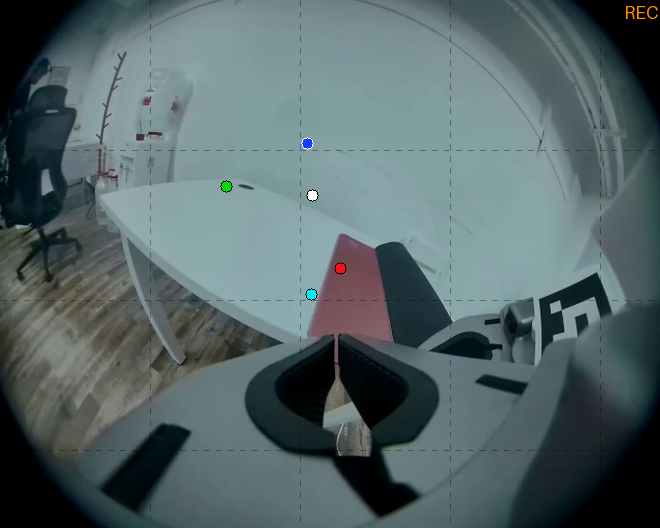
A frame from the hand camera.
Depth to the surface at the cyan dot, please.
About 22 cm.

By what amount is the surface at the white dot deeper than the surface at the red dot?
About 48 cm.

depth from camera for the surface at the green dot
About 47 cm.

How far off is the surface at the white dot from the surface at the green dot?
About 43 cm.

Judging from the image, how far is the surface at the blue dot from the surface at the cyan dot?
About 80 cm.

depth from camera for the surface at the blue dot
About 67 cm.

